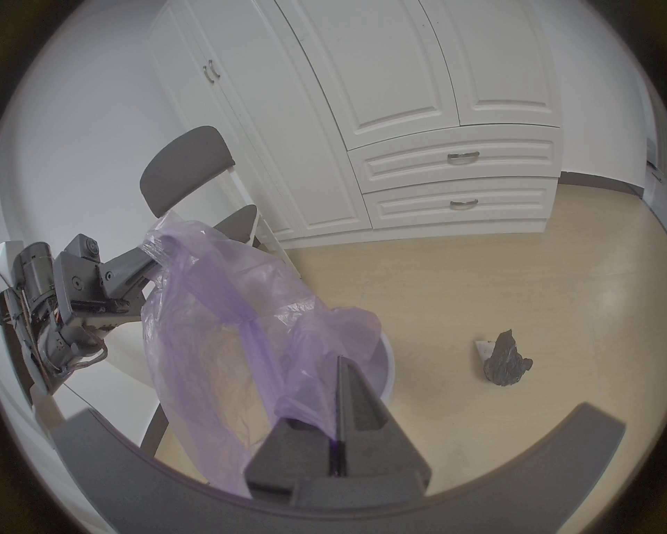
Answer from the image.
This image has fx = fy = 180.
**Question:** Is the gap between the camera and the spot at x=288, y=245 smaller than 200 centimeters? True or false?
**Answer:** True.

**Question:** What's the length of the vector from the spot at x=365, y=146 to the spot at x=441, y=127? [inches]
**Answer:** My estimate is 10.4 inches.

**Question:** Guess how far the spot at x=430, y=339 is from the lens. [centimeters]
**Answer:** Its depth is about 46.1 centimeters.

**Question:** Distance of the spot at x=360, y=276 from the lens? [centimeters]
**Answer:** Somewhere near 75.9 centimeters.

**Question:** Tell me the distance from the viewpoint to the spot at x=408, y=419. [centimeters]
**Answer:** 33.8 centimeters from the camera.

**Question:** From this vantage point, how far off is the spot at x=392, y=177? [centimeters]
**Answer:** 61.8 centimeters, roughly.

